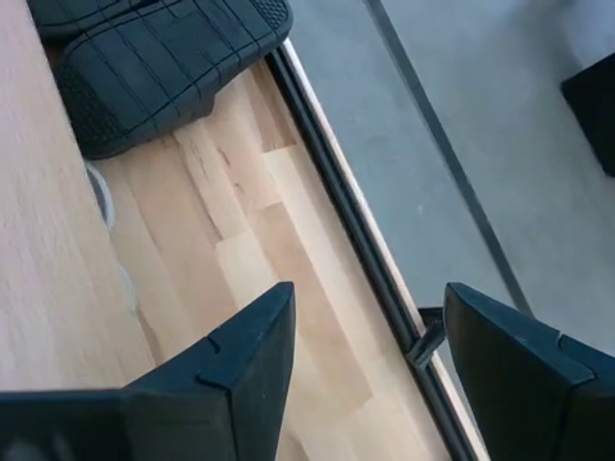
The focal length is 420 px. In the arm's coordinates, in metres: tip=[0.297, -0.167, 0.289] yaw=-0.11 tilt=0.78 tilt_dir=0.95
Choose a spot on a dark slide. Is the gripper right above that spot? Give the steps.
Dark slide: pixel (145, 68)
Spot straight below the gripper: (204, 337)
Gap right in the picture ≈ -0.078 m
Gap up in the picture ≈ 0.212 m
Picture right, in the arm's axes = (cos(yaw), sin(yaw)) = (cos(-0.11), sin(-0.11)) = (0.994, -0.110)
Picture up, in the arm's axes = (-sin(yaw), cos(yaw)) = (0.110, 0.994)
Move = gap right × picture right + gap up × picture up = -0.078 × (0.994, -0.110) + 0.212 × (0.110, 0.994) = (-0.054, 0.219) m
New position = tip + move = (0.297, -0.167) + (-0.054, 0.219) = (0.243, 0.052) m
Distance to move = √((-0.054)² + 0.219²) = 0.226 m
Lined up (within 0.02 m)? 0.226 ≥ 0.02, so no
